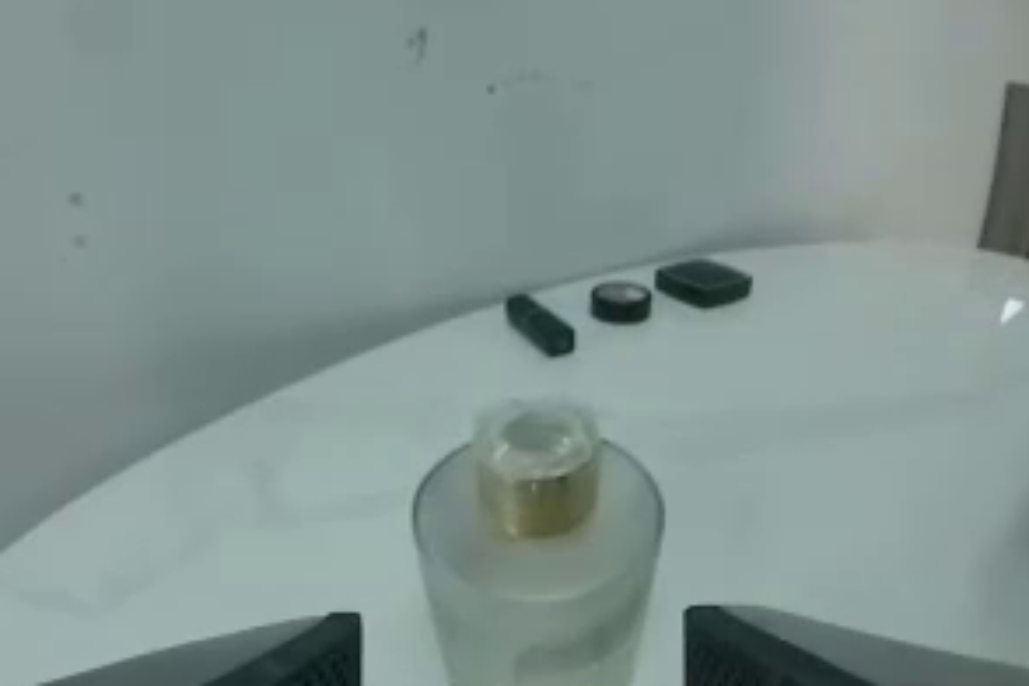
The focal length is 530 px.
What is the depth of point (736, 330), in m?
0.39
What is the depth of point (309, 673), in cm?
6.9
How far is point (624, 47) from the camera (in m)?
0.42
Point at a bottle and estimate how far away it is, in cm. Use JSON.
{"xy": [537, 589], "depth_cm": 11.5}
